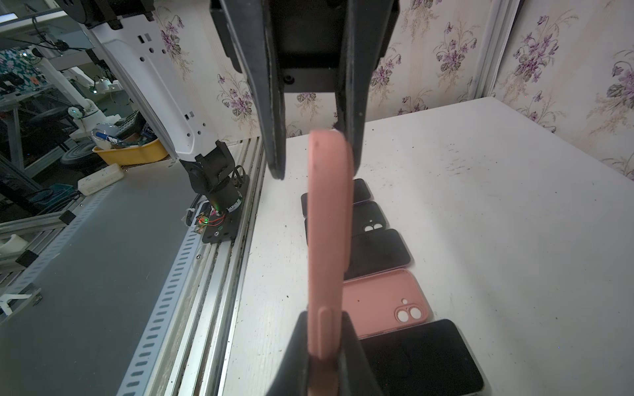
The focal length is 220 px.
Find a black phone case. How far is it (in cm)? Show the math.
Position in the image: (379, 253)
Endpoints: (368, 231), (378, 272)
Size in pixels = √((378 − 368)² + (272 − 231)²) = 42 px
Actual size ≈ 6.9 cm
Distance from the camera = focal length × actual size / size in pixels = 220 × 6.9 / 42 = 36.1 cm
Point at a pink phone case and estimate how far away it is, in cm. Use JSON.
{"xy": [379, 294], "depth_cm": 32.8}
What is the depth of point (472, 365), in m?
0.251
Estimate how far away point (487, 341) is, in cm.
27.1
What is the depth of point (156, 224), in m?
0.530
